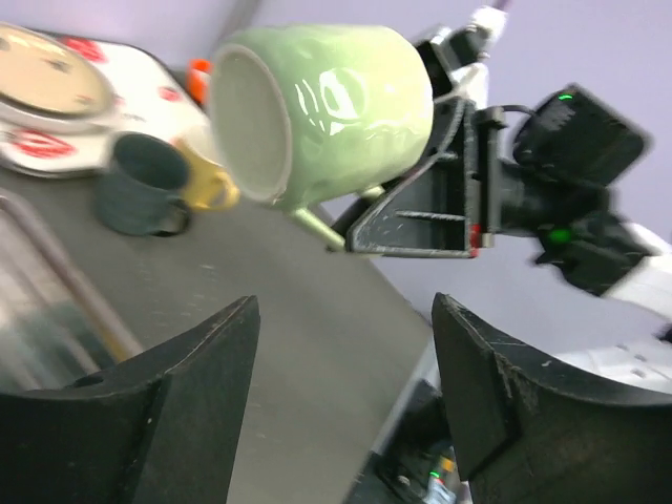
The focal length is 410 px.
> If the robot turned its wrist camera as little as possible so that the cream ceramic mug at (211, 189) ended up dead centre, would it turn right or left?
left
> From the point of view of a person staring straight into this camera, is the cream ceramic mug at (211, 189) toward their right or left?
right
